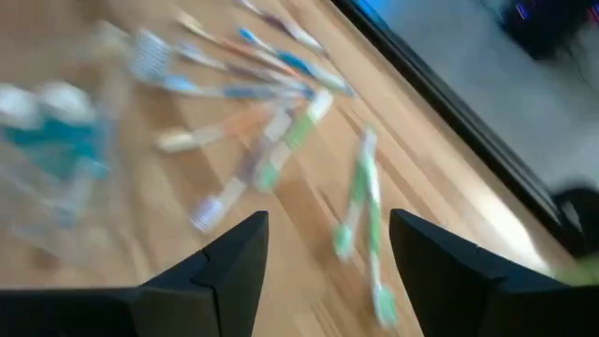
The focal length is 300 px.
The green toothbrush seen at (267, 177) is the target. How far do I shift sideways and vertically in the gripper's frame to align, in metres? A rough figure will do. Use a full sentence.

In the end effector's frame, pointing the fingers straight at the green toothbrush seen at (267, 177) calls for a shift of 0.05 m left and 0.07 m down.

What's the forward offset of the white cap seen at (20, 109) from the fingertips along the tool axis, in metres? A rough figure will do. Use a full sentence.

Moving straight along its axis, the tool tip reaches the level of the white cap seen at (20, 109) after 0.11 m.

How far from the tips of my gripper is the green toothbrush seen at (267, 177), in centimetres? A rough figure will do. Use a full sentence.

The Euclidean distance from the gripper fingertips to the green toothbrush seen at (267, 177) is 22 cm.

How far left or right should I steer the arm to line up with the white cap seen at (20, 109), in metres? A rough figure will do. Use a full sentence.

For the fingers to line up with the white cap seen at (20, 109), the hand should shift 0.21 m left.

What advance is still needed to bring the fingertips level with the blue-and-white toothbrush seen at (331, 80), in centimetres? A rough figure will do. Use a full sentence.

The gripper's remaining advance to be level with the blue-and-white toothbrush seen at (331, 80) is 34 cm.

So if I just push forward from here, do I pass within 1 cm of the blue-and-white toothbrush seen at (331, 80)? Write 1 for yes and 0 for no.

0

